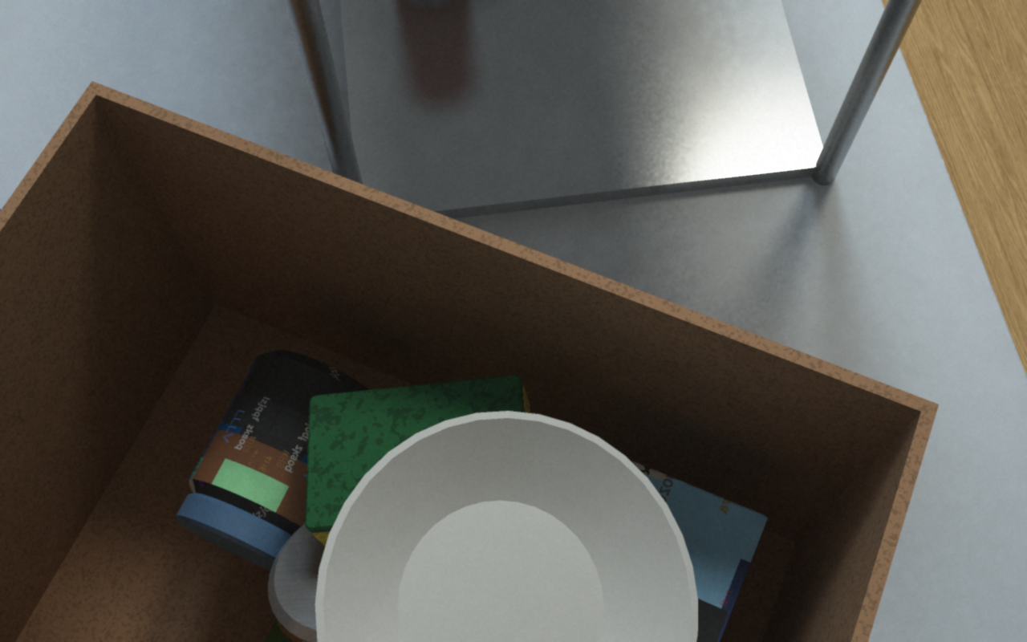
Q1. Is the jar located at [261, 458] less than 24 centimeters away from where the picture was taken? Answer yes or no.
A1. No

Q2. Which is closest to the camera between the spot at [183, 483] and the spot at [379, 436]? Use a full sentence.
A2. Looking at the spot at [183, 483] and the spot at [379, 436], what sits nearer the lens is the spot at [379, 436].

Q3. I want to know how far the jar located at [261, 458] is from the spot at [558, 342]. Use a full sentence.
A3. The real-world distance between the jar located at [261, 458] and the spot at [558, 342] is approximately 15.2 centimeters.

